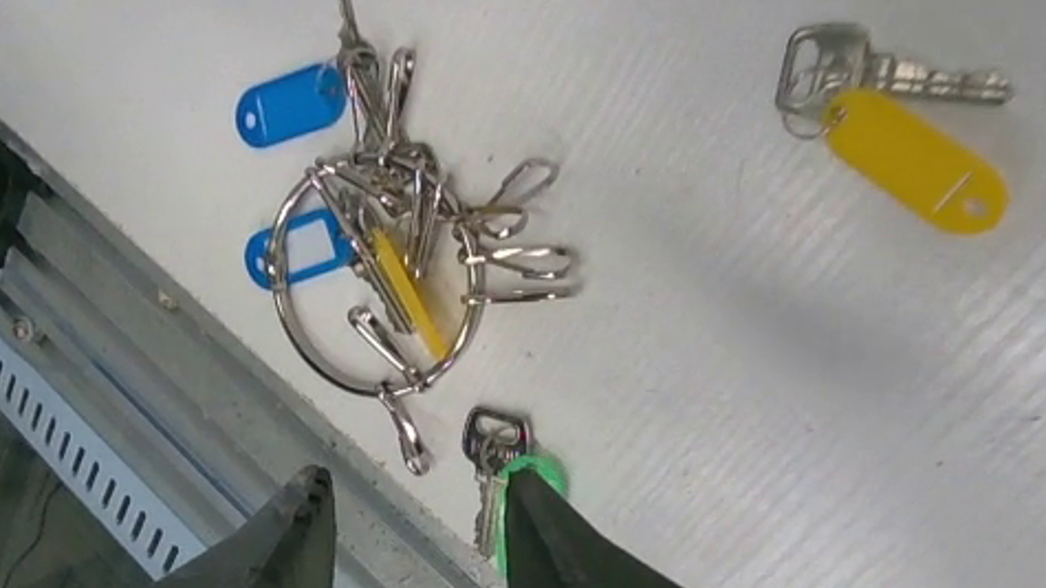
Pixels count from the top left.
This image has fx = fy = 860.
The side of the image the yellow tag at (945, 181) must move toward to reach the blue oblong plastic tag at (296, 104) is the left.
With the yellow tag at (945, 181) as reference, camera depth of the blue oblong plastic tag at (296, 104): farther.
